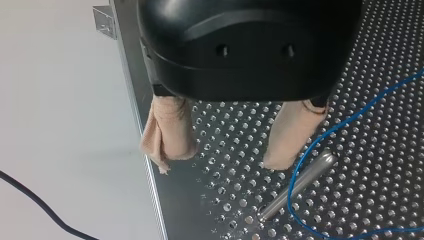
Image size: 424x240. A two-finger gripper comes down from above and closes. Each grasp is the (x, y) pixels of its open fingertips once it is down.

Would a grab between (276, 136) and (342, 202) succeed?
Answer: Yes

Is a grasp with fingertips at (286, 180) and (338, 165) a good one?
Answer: Yes

